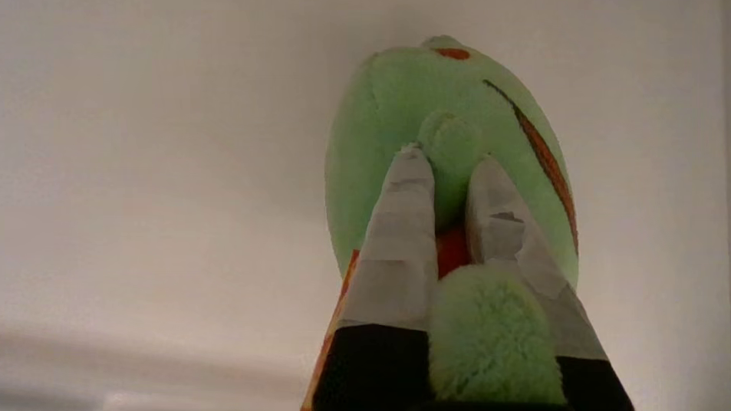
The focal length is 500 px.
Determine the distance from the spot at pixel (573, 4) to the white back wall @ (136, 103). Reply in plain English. About 31.2cm, straight-line.
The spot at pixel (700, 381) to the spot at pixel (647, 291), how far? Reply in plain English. The distance is about 6.8cm.
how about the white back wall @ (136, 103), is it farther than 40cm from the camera no
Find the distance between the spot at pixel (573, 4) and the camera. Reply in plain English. Approximately 36.1cm.
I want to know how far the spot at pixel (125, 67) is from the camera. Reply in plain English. Looks like 28.2cm.
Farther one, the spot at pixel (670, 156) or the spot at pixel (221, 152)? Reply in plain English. The more distant is the spot at pixel (670, 156).
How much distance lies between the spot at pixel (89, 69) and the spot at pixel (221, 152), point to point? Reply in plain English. Estimated: 8.3cm.
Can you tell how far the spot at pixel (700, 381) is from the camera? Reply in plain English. It's about 31.4cm away.
